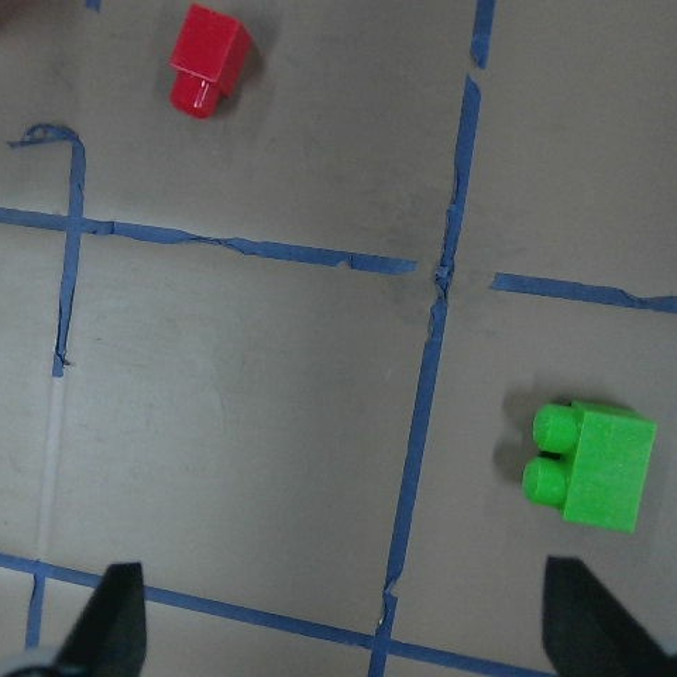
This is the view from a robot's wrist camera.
gripper tip distance to the green block near (594,478): 247 mm
